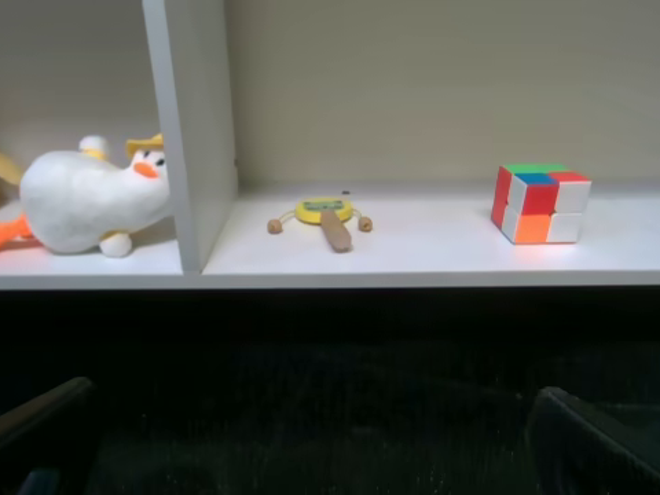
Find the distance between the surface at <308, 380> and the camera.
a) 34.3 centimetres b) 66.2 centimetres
a
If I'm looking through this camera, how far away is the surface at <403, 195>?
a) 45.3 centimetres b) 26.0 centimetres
a
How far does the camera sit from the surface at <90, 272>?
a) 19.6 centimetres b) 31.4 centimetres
b
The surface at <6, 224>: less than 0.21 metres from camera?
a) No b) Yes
a
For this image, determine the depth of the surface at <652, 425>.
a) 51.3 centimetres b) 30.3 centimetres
b
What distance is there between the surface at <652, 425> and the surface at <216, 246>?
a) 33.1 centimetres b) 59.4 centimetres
a
